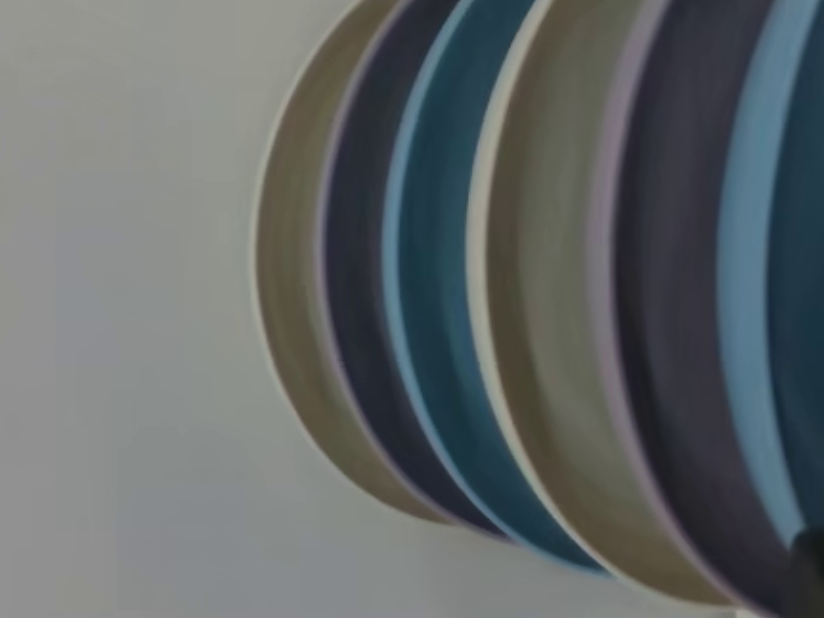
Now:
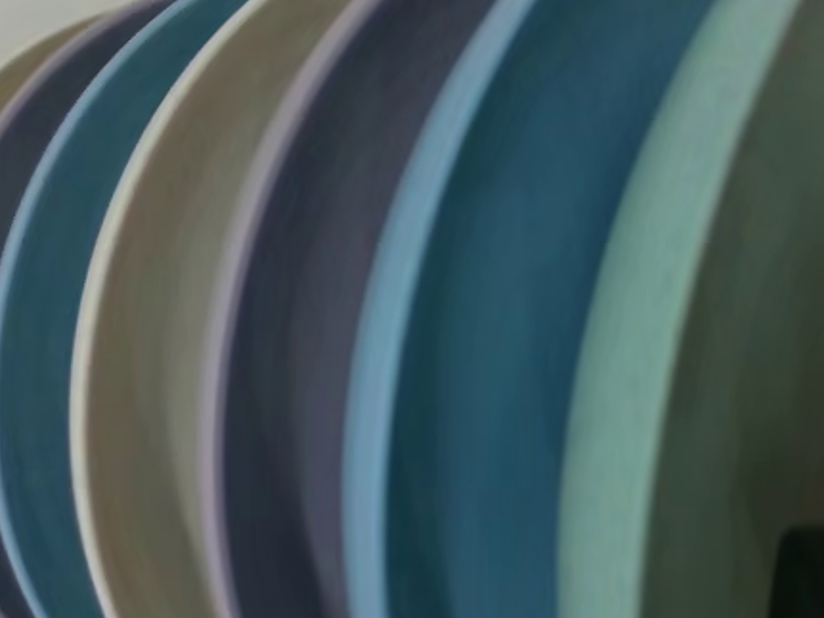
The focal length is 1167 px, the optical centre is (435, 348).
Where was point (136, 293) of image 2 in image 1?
[522, 149]
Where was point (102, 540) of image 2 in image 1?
[496, 341]
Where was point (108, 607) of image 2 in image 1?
[499, 394]
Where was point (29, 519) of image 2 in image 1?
[421, 340]
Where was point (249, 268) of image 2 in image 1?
[633, 110]
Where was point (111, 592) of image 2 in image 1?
[502, 381]
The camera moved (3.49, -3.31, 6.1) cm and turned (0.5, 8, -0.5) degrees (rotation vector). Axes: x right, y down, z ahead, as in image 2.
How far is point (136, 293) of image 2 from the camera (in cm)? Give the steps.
In image 1: (522, 149)
Lens distortion: small
Corrected for the turn = (522, 149) rotated by (-0.5, -8, 0.5) degrees = (360, 160)
Parallax in x = 360 − 136 = 224 px
Pixels from centre = 360 − 435 = -75 px
Depth = (focal length × move right − pixels from centre × move ahead) / parallax = (1167 × 3.49 − (-75) × 6.1) / 224 = (4072.83 − (-457.5)) / 224 = 4530.33 / 224 = 20.2 cm
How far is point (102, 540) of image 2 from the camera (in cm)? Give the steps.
In image 1: (496, 341)
Lens distortion: small
Corrected for the turn = (496, 341) rotated by (-0.5, -8, 0.5) degrees = (333, 351)
Parallax in x = 333 − 102 = 231 px
Pixels from centre = 333 − 435 = -102 px
Depth = (focal length × move right − pixels from centre × move ahead) / parallax = (1167 × 3.49 − (-102) × 6.1) / 231 = (4072.83 − (-622.2)) / 231 = 4695.03 / 231 = 20.3 cm
